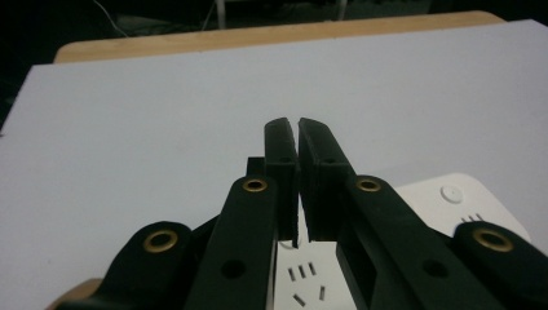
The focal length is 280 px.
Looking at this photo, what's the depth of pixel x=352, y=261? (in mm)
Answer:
73 mm
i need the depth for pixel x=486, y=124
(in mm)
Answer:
314 mm
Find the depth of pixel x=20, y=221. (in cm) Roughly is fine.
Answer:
21 cm
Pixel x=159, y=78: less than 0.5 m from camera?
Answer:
Yes
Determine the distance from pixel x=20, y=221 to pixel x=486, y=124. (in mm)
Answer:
452 mm
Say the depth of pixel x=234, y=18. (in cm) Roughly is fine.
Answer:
207 cm
